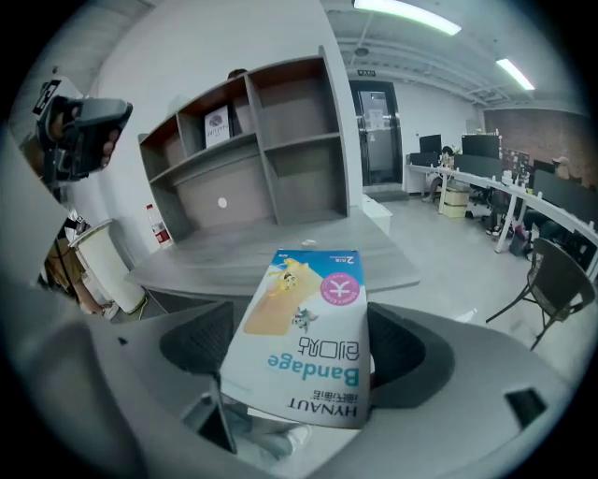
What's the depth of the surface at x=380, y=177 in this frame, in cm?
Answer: 279.6 cm
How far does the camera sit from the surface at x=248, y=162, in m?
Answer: 0.535 m
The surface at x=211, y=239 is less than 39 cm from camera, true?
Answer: No
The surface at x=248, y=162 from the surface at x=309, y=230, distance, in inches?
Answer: 15.7 in
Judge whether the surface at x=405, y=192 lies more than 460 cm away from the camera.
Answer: No
